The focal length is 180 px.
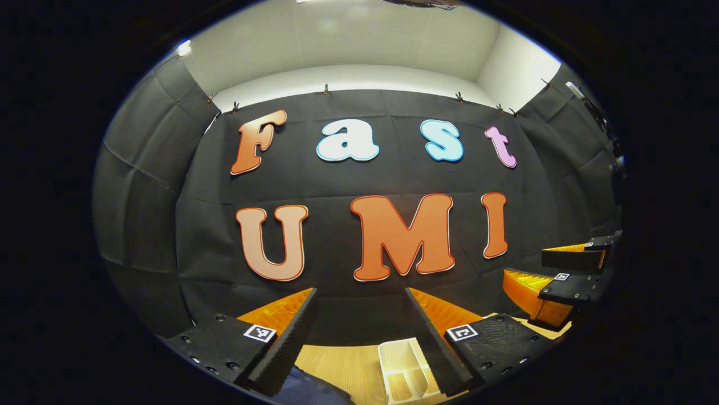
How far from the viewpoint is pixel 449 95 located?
0.802 metres

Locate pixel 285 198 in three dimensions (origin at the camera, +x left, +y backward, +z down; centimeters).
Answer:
(26.2, -59.4, -3.0)

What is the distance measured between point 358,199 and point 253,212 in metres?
0.398

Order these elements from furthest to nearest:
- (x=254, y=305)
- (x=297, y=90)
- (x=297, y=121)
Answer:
(x=297, y=90)
(x=297, y=121)
(x=254, y=305)

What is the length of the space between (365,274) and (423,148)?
563 mm

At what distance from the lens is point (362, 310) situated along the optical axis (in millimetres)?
524

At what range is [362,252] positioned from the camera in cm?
54.6

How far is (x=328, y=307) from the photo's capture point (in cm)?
52.9

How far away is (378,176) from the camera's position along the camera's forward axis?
1.986ft

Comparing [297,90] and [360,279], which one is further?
[297,90]

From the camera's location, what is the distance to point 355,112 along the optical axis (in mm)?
702

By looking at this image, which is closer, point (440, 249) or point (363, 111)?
point (440, 249)

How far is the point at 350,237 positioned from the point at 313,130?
20.01 inches

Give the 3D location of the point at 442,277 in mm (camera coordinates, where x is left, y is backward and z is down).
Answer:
(-289, -529, 279)

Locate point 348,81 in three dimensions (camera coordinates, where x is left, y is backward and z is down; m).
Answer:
(0.066, -0.844, -0.859)

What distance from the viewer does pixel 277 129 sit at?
685mm

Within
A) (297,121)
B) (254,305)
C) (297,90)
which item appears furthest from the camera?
(297,90)

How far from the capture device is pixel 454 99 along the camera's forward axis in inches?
29.21

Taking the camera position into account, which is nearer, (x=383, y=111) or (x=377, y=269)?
(x=377, y=269)

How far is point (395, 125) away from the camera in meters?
0.671

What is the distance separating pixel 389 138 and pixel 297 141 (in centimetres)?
37.0

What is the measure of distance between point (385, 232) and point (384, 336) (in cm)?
46.7

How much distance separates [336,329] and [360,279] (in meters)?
0.266
